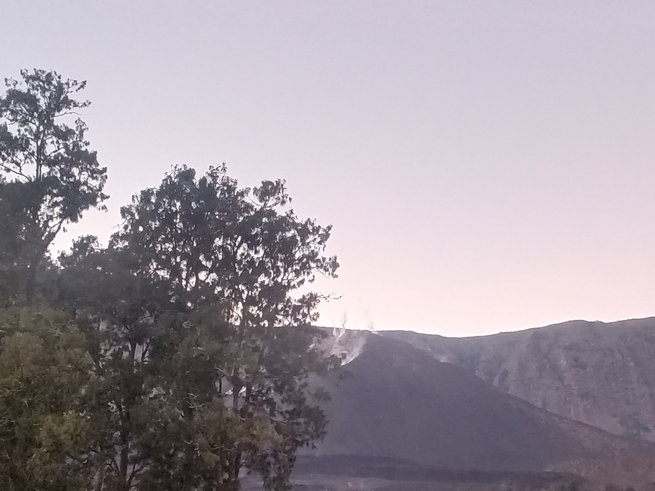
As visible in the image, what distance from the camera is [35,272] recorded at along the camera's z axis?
53524mm

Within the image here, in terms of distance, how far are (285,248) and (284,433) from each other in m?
9.75

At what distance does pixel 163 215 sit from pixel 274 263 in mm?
6090

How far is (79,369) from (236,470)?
1126 cm

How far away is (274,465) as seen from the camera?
5293cm

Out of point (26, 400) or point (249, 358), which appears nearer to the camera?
point (26, 400)

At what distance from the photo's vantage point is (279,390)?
172 feet

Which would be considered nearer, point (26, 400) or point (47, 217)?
point (26, 400)

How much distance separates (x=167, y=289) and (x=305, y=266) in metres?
7.13

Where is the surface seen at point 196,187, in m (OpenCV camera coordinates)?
(-6.58, -2.87, 54.27)

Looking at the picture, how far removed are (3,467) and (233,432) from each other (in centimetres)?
983

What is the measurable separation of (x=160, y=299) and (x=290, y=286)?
21.6 feet

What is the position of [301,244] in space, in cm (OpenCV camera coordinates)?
(-125, 4, 5433)

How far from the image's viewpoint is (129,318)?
52557 millimetres

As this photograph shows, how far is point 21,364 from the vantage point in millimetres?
42050

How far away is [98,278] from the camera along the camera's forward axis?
52.0 m

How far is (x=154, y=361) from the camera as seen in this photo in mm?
51542

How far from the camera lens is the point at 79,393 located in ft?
155

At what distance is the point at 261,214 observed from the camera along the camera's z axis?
54.1 metres

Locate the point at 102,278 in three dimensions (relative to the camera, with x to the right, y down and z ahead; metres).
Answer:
(-10.97, 1.80, 52.03)
